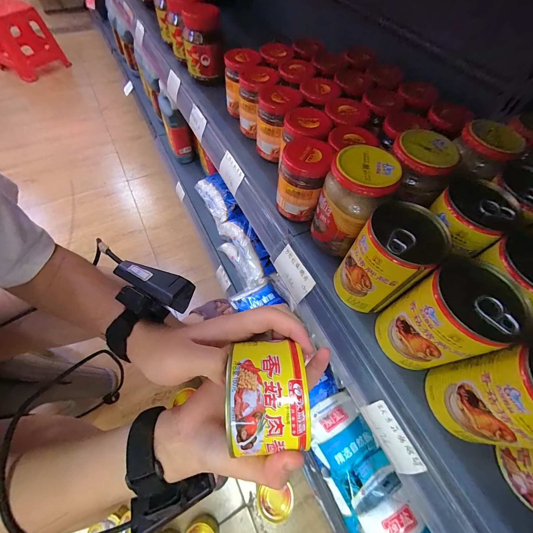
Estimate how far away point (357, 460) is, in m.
0.438
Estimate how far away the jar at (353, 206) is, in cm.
29.7
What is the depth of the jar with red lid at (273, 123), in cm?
39.7
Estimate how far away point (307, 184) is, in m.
0.304
